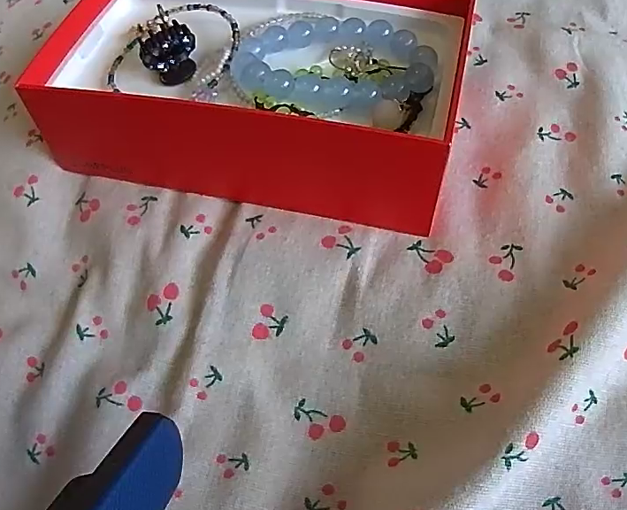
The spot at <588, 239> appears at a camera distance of 7.7in.
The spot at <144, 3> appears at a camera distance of 9.3in.
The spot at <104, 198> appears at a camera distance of 9.1in.
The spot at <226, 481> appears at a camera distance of 6.9in.
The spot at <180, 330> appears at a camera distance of 7.9in.
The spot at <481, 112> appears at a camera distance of 9.4in.
